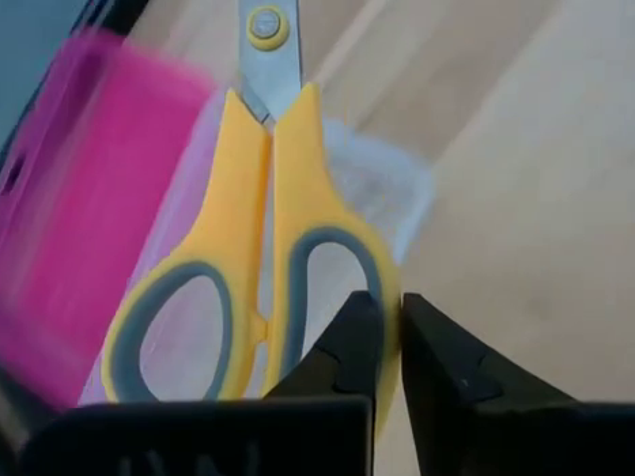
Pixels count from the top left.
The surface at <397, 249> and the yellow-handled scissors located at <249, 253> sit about 15 centimetres from each other.
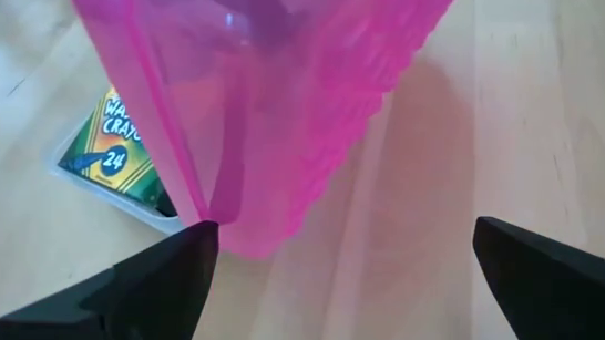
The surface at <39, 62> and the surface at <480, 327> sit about 42 centimetres from each other.
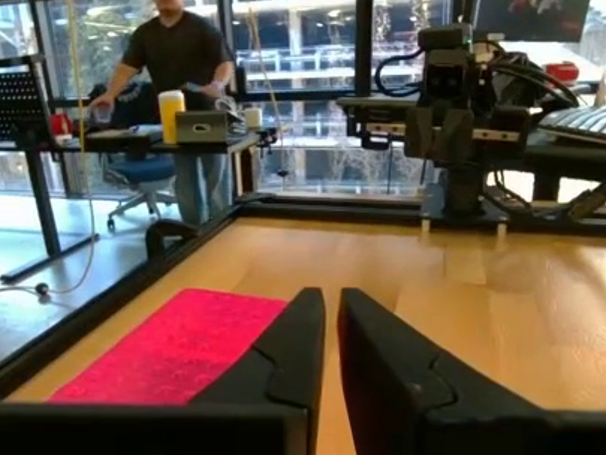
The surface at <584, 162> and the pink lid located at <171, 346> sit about 84 centimetres from each other.
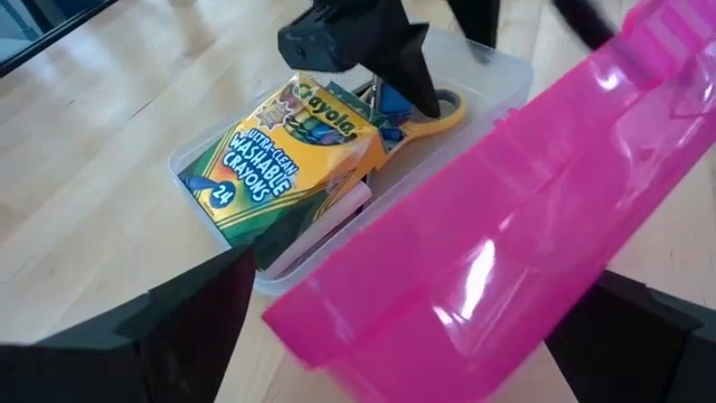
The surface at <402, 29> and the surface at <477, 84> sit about 12 centimetres from each other.
